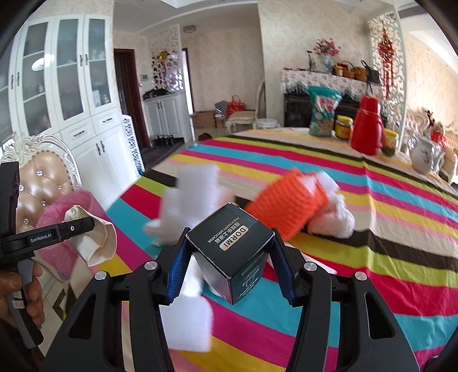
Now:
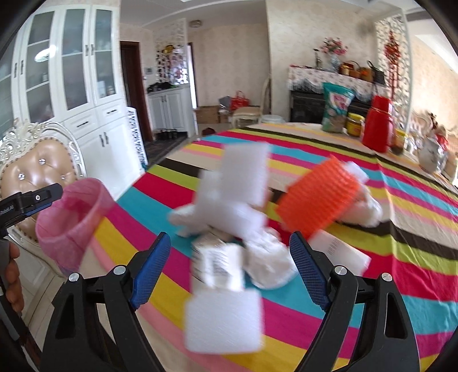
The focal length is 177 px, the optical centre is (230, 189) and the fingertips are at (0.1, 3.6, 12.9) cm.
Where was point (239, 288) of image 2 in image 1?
[195, 294]
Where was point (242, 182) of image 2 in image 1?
[196, 200]
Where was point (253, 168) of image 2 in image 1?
[204, 187]
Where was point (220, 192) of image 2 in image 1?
[179, 208]
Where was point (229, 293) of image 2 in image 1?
[182, 298]
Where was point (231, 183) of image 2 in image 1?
[187, 201]
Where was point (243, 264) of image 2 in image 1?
[202, 273]
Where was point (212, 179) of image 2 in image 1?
[173, 196]
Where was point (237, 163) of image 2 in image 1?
[191, 183]
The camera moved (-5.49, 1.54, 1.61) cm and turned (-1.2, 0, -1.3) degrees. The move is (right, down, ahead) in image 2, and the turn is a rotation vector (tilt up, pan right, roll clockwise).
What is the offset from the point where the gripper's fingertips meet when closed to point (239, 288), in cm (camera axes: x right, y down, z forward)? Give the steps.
Match in image 1: (195, 294)
Lens distortion: too large to triangulate
Depth by eye ≈ 16.1 cm
Right of the camera ≈ 0.9 cm
Down from the camera ≈ 10.2 cm
From the fingertips = (right, down, depth) − fingertips = (0.9, 10.2, 16.1) − (0.1, 3.6, 12.9) = (0.8, 6.6, 3.2) cm
Is that point where the fingertips would close? no
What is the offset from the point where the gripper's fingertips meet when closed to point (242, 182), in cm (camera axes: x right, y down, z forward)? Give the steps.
Match in image 1: (196, 200)
Lens distortion: small
Corrected for the turn = (196, 200) rotated by (1.2, 0, 1.3) degrees = (196, 196)
Parallax in x = 196 − 242 = -46 px
Pixels from centre = 196 − 230 = -34 px
Depth = (focal length × move right − pixels from centre × move ahead) ÷ parallax = (177 × (-5.49) − (-34) × 1.61) ÷ (-46) = (-971.73 − (-54.74)) ÷ (-46) = -916.99 ÷ (-46) = 19.9 cm
Right of the camera = (x − centre x) × depth ÷ focal length = (242 − 230) × 19.9 ÷ 177 = 1.3 cm
Down from the camera = (y − centre y) × depth ÷ focal length = (182 − 189) × 19.9 ÷ 177 = -0.8 cm
From the fingertips = (right, down, depth) − fingertips = (1.3, -0.8, 19.9) − (0.1, 3.6, 12.9) = (1.2, -4.4, 7.0) cm
Is that point where the fingertips would close? no
